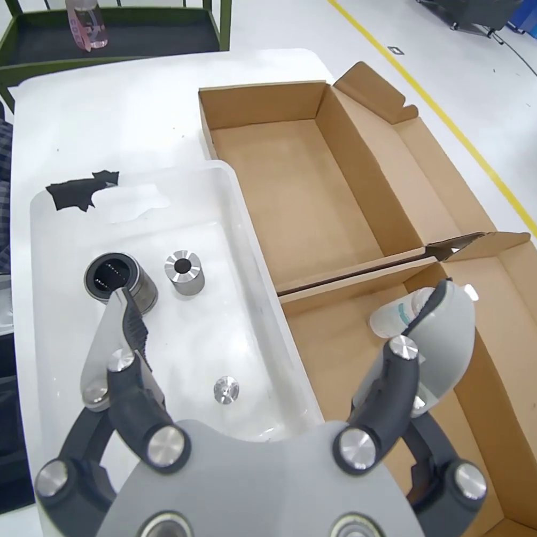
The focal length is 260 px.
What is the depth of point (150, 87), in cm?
44.3
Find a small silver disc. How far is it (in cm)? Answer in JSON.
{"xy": [226, 388], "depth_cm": 27.3}
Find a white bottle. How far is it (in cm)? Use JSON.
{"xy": [393, 317], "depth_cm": 27.5}
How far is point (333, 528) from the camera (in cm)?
4.5
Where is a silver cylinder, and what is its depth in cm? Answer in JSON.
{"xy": [184, 272], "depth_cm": 28.7}
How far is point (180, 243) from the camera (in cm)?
33.7
